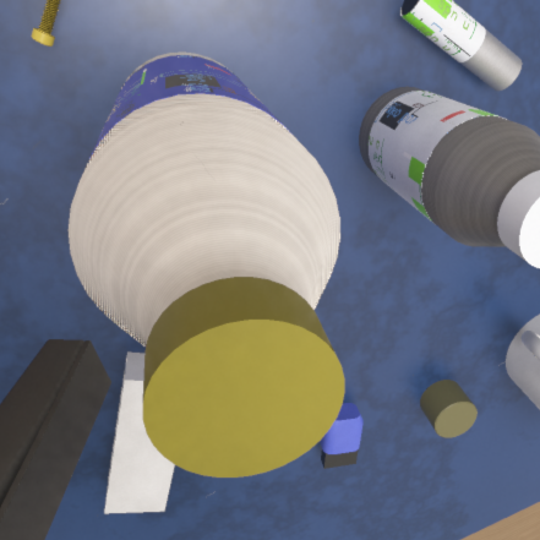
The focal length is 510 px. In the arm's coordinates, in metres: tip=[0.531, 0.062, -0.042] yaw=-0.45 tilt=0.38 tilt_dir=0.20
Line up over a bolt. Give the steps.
Bolt: at (47, 23)
Spot straight below the gripper: (317, 301)
Gap right in the picture ≈ -0.069 m
Gap up in the picture ≈ 0.051 m
Picture right, in the arm's axes = (cos(yaw), sin(yaw)) = (cos(-0.45), sin(-0.45)) = (0.900, -0.435)
Picture up, in the arm's axes = (-sin(yaw), cos(yaw)) = (0.435, 0.900)
Move = gap right · picture right + gap up · picture up = -0.069 · (0.900, -0.435) + 0.051 · (0.435, 0.900) = (-0.040, 0.076) m
Goal = tip + move = (0.531, 0.062) + (-0.040, 0.076) = (0.491, 0.138) m
Length of the move = √((-0.040)² + 0.076²) = 0.086 m
Already lined up (within 0.02 m)? 0.086 ≥ 0.02, so no
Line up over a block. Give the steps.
Block: at (135, 452)
Spot straight below the gripper: (317, 301)
Gap right in the picture ≈ -0.076 m
Gap up in the picture ≈ -0.163 m
Picture right, in the arm's axes = (cos(yaw), sin(yaw)) = (cos(-0.45), sin(-0.45)) = (0.900, -0.435)
Picture up, in the arm's axes = (-sin(yaw), cos(yaw)) = (0.435, 0.900)
Move = gap right · picture right + gap up · picture up = -0.076 · (0.900, -0.435) + (-0.163) · (0.435, 0.900) = (-0.139, -0.114) m
Goal = tip + move = (0.531, 0.062) + (-0.139, -0.114) = (0.392, -0.052) m
Length of the move = √((-0.139)² + (-0.114)²) = 0.180 m
Already lined up (within 0.02 m)? 0.180 ≥ 0.02, so no
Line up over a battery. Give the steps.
Battery: at (464, 41)
Spot straight below the gripper: (317, 301)
Gap right in the picture ≈ 0.108 m
Gap up in the picture ≈ 0.042 m
Picture right, in the arm's axes = (cos(yaw), sin(yaw)) = (cos(-0.45), sin(-0.45)) = (0.900, -0.435)
Picture up, in the arm's axes = (-sin(yaw), cos(yaw)) = (0.435, 0.900)
Move = gap right · picture right + gap up · picture up = 0.108 · (0.900, -0.435) + 0.042 · (0.435, 0.900) = (0.115, -0.009) m
Goal = tip + move = (0.531, 0.062) + (0.115, -0.009) = (0.646, 0.053) m
Length of the move = √(0.115² + (-0.009)²) = 0.115 m
Already lined up (within 0.02 m)? 0.115 ≥ 0.02, so no
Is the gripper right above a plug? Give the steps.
Plug: at (342, 438)
Spot straight below the gripper: (317, 301)
Gap right in the picture ≈ 0.048 m
Gap up in the picture ≈ -0.194 m
Picture right, in the arm's axes = (cos(yaw), sin(yaw)) = (cos(-0.45), sin(-0.45)) = (0.900, -0.435)
Picture up, in the arm's axes = (-sin(yaw), cos(yaw)) = (0.435, 0.900)
Move = gap right · picture right + gap up · picture up = 0.048 · (0.900, -0.435) + (-0.194) · (0.435, 0.900) = (-0.041, -0.195) m
Goal = tip + move = (0.531, 0.062) + (-0.041, -0.195) = (0.490, -0.133) m
Length of the move = √((-0.041)² + (-0.195)²) = 0.199 m
Lined up (within 0.02 m)? 0.199 ≥ 0.02, so no
